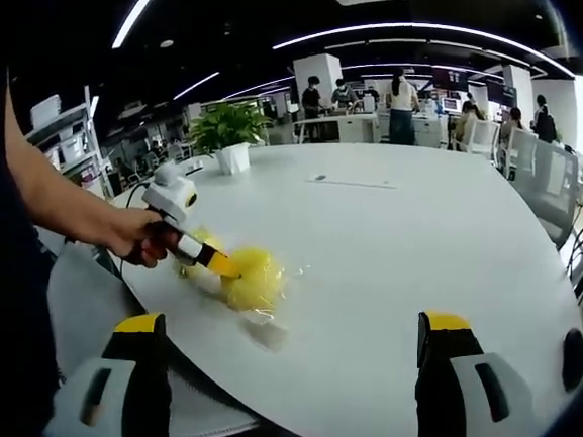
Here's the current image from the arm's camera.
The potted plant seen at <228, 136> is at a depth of 0.833 meters.
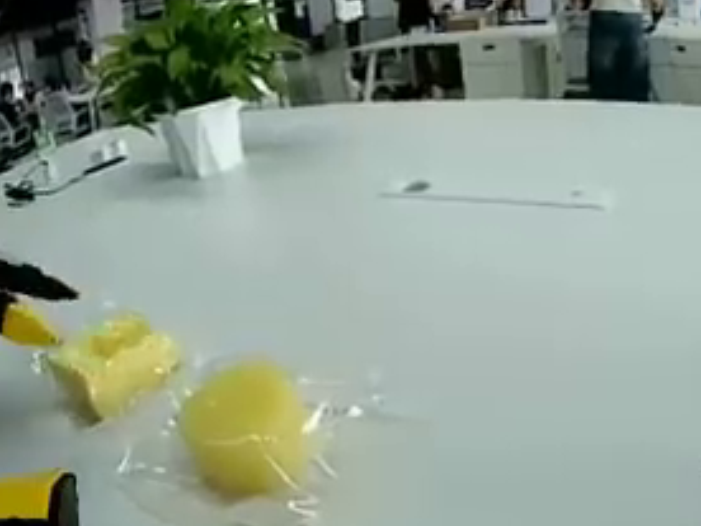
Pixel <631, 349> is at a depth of 0.340 meters.
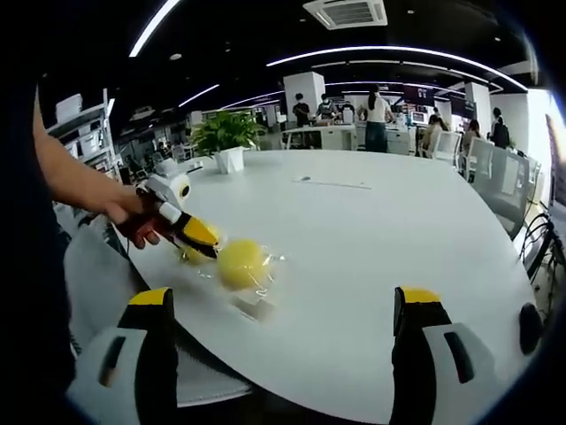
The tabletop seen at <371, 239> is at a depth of 0.336 meters.
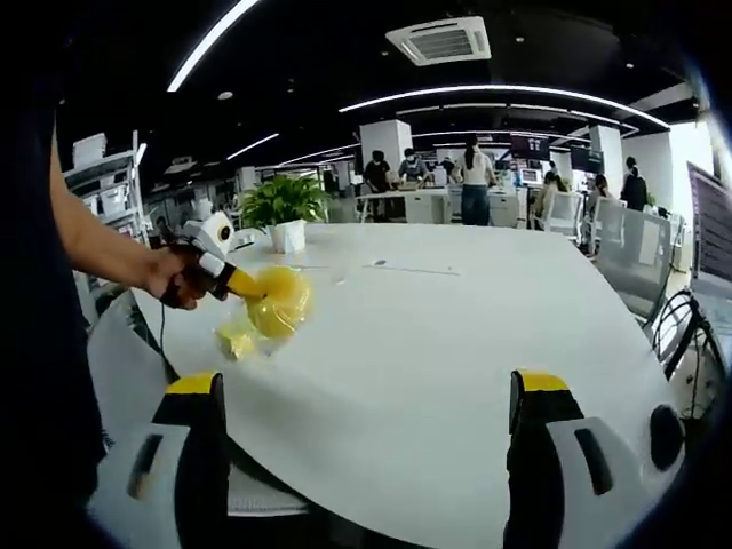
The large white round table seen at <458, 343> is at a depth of 0.351 meters.
